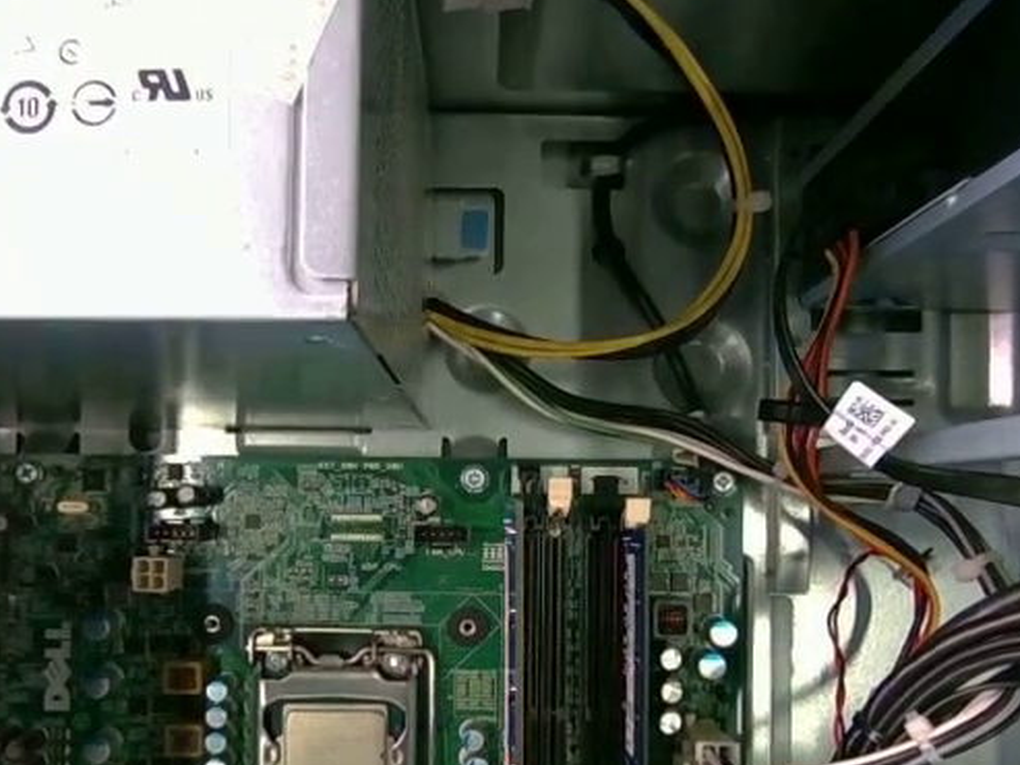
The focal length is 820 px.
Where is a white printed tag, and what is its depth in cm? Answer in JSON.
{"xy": [865, 422], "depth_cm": 15.9}
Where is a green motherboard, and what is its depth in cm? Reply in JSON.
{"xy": [238, 675], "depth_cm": 23.8}
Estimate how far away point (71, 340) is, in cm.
11.5
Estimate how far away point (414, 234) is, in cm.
19.1
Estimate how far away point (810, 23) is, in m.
0.191
